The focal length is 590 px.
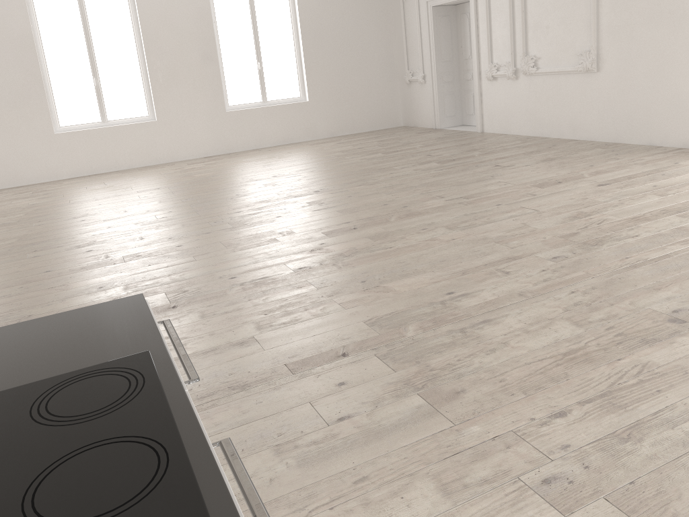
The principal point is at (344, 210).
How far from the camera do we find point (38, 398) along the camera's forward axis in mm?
1099

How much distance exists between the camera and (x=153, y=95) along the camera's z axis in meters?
11.2

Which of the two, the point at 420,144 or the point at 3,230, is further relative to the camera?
the point at 420,144

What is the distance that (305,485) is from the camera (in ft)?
6.95

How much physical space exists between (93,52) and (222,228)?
21.7 ft

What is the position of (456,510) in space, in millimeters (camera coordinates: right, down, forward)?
(363, 971, 1927)

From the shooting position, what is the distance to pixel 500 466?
2109mm

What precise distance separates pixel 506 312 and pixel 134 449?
2743mm

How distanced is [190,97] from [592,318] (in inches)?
385

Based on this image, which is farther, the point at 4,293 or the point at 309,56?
the point at 309,56

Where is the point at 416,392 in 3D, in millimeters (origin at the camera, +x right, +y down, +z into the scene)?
(320, 805, 2634)

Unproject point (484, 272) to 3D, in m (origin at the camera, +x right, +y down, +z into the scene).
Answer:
(0.94, 0.41, 3.99)

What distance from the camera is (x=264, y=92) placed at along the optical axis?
1224cm

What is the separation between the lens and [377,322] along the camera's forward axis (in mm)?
3399

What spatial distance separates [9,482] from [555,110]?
9.49 m

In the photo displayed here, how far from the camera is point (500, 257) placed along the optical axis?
4245mm

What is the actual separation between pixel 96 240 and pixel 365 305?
353 cm

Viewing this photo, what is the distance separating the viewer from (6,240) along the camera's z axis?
6409 mm

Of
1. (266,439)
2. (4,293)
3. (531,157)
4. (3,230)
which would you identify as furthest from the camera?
(531,157)

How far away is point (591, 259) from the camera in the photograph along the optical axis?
4.02 m

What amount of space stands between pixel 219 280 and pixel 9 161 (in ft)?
25.8

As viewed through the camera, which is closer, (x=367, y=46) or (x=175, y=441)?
(x=175, y=441)

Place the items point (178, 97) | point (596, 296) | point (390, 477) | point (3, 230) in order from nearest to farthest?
point (390, 477), point (596, 296), point (3, 230), point (178, 97)
